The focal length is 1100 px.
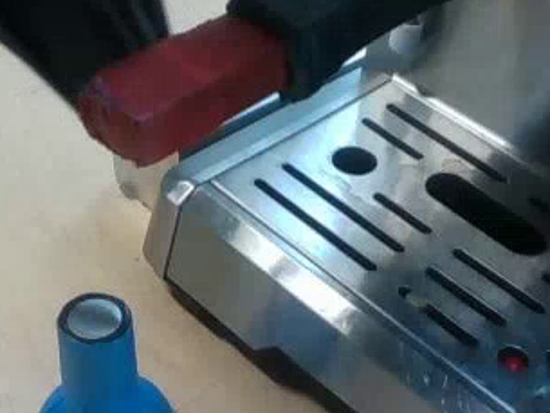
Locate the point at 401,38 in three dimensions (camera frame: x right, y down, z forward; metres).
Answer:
(0.054, -0.072, 0.475)

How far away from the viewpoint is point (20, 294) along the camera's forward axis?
467 millimetres

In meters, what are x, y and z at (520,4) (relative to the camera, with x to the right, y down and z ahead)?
(0.096, -0.079, 0.435)

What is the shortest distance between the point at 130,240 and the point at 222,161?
70 mm

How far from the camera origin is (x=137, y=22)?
0.827 feet

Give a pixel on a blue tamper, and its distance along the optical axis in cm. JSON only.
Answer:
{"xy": [103, 403], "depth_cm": 37.8}

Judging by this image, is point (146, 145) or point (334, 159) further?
point (334, 159)

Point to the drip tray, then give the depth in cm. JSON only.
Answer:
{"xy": [413, 231], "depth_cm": 42.3}

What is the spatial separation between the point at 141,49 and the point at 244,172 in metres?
0.188

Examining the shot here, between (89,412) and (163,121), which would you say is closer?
(163,121)

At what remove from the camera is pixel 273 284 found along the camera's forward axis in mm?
409

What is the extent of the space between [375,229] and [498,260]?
4.8 cm

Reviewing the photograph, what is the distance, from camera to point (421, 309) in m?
0.394

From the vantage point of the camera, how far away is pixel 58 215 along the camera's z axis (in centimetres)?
50.5

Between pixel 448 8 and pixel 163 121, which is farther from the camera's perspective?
pixel 448 8

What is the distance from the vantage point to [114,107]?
0.832 feet

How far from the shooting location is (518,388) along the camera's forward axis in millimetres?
368

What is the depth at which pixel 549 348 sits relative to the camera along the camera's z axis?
38.2 cm

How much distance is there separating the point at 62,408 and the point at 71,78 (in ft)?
0.579
